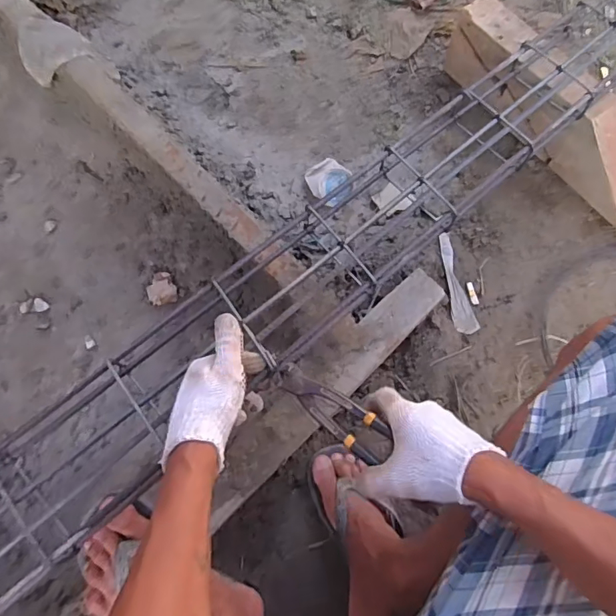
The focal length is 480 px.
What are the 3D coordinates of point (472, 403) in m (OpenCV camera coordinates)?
(0.261, 0.148, 0.758)

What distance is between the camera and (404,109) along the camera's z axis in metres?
0.91

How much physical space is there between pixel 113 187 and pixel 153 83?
0.726 ft

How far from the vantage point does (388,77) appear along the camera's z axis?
925 mm

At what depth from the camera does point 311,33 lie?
0.97 m

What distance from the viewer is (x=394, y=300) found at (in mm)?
723

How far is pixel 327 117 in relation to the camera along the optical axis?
922 millimetres

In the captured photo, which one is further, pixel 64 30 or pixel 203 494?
pixel 64 30

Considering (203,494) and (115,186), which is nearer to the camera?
(203,494)

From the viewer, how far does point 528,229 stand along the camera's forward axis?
83.1 cm

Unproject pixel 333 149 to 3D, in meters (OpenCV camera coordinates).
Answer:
(0.051, -0.308, 0.904)

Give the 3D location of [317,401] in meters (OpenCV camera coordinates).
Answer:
(0.012, 0.101, 0.546)

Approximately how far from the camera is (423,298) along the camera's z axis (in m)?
0.71

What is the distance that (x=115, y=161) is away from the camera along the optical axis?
94.2cm

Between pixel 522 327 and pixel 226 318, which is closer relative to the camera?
pixel 226 318

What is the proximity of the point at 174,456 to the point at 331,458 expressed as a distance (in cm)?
33.1

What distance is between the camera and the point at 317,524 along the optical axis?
0.74 m

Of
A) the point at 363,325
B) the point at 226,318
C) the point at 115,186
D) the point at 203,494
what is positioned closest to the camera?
the point at 203,494

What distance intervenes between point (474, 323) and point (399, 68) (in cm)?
53.9

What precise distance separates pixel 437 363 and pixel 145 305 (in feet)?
1.82

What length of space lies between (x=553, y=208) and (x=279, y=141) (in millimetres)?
530

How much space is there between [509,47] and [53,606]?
109.1 centimetres

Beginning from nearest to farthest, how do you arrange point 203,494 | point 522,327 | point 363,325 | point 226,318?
point 203,494, point 226,318, point 363,325, point 522,327
